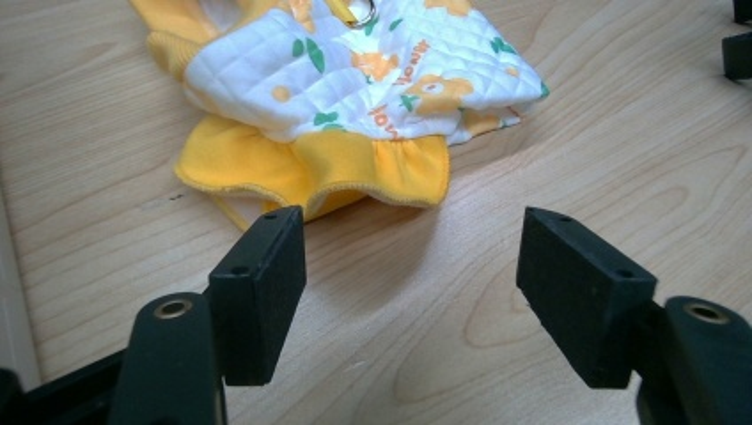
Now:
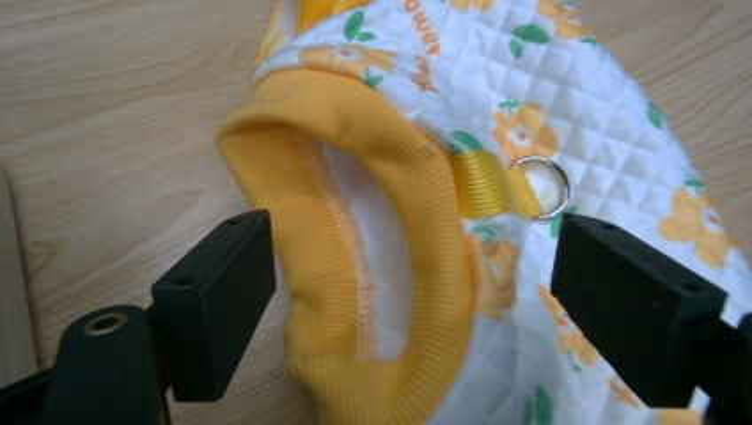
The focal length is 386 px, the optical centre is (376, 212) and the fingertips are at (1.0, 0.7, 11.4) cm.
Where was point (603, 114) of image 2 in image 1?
out of view
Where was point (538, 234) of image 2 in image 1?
[355, 34]
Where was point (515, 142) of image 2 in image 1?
out of view
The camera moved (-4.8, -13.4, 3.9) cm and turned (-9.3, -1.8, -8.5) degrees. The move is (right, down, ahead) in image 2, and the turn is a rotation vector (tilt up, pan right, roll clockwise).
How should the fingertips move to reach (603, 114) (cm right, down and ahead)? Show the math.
Match in image 1: out of view, so can't triangulate
Depth ~ 13.9 cm
Right of the camera = (x - centre x) * depth / focal length = (603 - 376) * 13.9 / 386 = 8.2 cm
Down from the camera = (y - centre y) * depth / focal length = (114 - 212) * 13.9 / 386 = -3.5 cm
Offset = (right, down, depth) - fingertips = (8.2, -3.5, 13.9) - (1.0, 0.7, 11.4) = (7.2, -4.2, 2.5) cm
If I closed now, would that point be between the fingertips? no
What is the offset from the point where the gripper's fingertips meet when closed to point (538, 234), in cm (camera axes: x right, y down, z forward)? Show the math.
Match in image 1: (355, 34)
Lens distortion: small
Without the rotation = (355, 34) rotated by (9.3, 1.8, 8.5) degrees = (400, -49)
Shift in y = -49 - 234 = -283 px
Pixels from centre = -49 - 212 = -261 px
Depth = (focal length * move down - pixels from centre * move ahead) / shift = (386 * (-13.4) - (-261) * 3.9) / (-283) = (-5172.4 - (-1017.9)) / (-283) = -4154.5 / (-283) = 14.7 cm
Right of the camera = (x - centre x) * depth / focal length = (538 - 376) * 14.7 / 386 = 6.2 cm
Down from the camera = (y - centre y) * depth / focal length = (234 - 212) * 14.7 / 386 = 0.8 cm
Offset = (right, down, depth) - fingertips = (6.2, 0.8, 14.7) - (1.0, 0.7, 11.4) = (5.2, 0.1, 3.3) cm
If I closed now, would that point be between the fingertips? no
